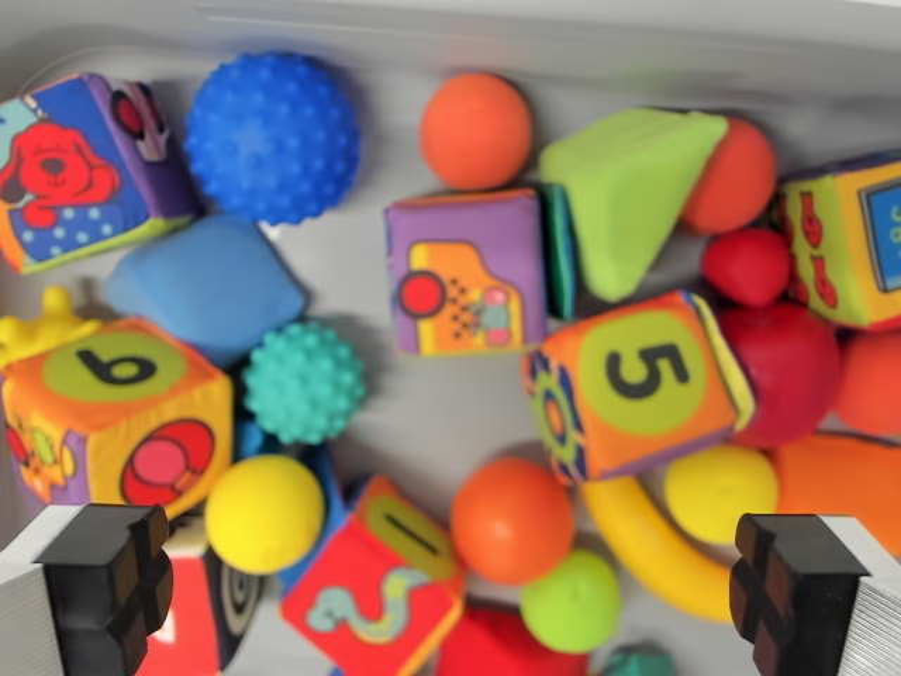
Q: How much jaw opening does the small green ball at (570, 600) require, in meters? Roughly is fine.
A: Looks like 0.06 m.
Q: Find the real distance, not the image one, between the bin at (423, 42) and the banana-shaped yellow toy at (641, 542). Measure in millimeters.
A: Around 302 mm, point to point.
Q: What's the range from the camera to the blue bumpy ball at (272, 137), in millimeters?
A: About 334 mm.
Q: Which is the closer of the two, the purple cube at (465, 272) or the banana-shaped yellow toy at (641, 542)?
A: The purple cube is nearer the lens.
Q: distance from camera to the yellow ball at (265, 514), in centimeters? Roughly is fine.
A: Roughly 37 cm.
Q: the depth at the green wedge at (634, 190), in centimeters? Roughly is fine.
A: 33 cm, roughly.
